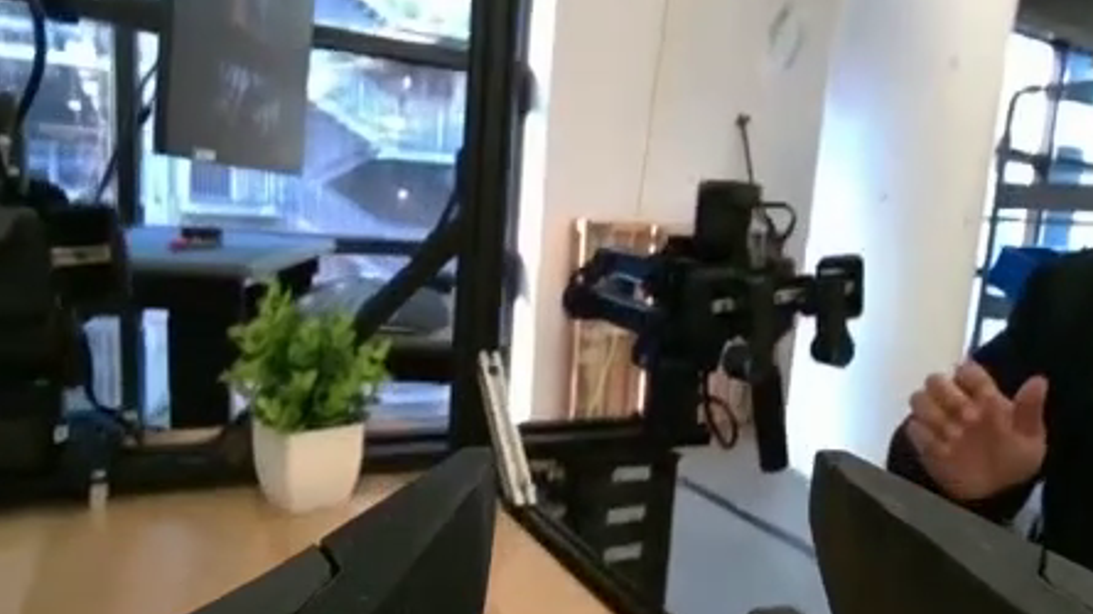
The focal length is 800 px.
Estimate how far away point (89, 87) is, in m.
2.72
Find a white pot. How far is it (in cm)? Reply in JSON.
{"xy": [305, 460], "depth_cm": 61.0}
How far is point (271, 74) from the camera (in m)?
1.29
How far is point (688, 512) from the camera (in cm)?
304.2
